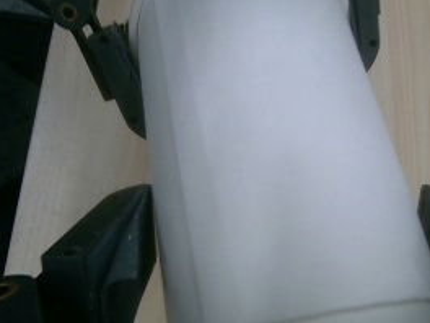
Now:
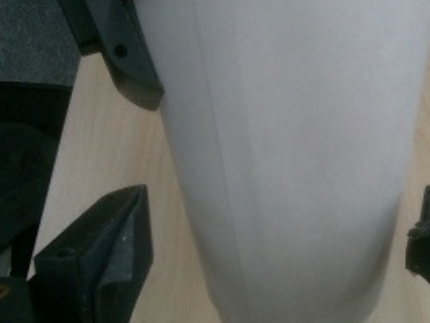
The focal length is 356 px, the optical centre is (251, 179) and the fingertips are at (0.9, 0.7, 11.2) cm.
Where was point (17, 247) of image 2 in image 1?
out of view
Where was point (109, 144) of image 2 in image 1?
[98, 100]
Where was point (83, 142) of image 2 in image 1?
[67, 98]
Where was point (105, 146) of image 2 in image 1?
[92, 102]
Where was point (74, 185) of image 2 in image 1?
[58, 145]
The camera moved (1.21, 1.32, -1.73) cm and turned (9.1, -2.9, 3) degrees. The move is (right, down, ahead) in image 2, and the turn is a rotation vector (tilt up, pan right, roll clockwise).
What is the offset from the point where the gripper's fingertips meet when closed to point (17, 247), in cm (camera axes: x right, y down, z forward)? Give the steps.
In image 1: out of view, so can't triangulate
Estimated depth ≈ 26.2 cm
Right of the camera ≈ -17.5 cm
Down from the camera ≈ 5.0 cm
Offset = (right, down, depth) − fingertips = (-17.5, 5.0, 26.2) − (0.9, 0.7, 11.2) = (-18.4, 4.3, 15.0) cm
Would closing now pinch that exact spot? no
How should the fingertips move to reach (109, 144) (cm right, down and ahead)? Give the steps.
In image 1: (98, 100)
Lens distortion: small
Corrected for the turn = (98, 100) rotated by (-9.1, 2.9, -3) degrees = (119, 166)
Shift in y = 166 − 144 = 22 px
Pixels from centre = 166 − 179 = -13 px
Depth = (focal length × move down − pixels from centre × move ahead) ÷ shift = (356 × 1.32 − (-13) × (-1.73)) ÷ 22 = (469.92 − 22.49) ÷ 22 = 447.43 ÷ 22 = 20.3 cm
Right of the camera = (x − centre x) × depth ÷ focal length = (109 − 251) × 20.3 ÷ 356 = -8.1 cm
Down from the camera = (y − centre y) × depth ÷ focal length = (144 − 179) × 20.3 ÷ 356 = -2.0 cm
Offset = (right, down, depth) − fingertips = (-8.1, -2.0, 20.3) − (0.9, 0.7, 11.2) = (-9.0, -2.7, 9.1) cm
Would closing now pinch that exact spot? no
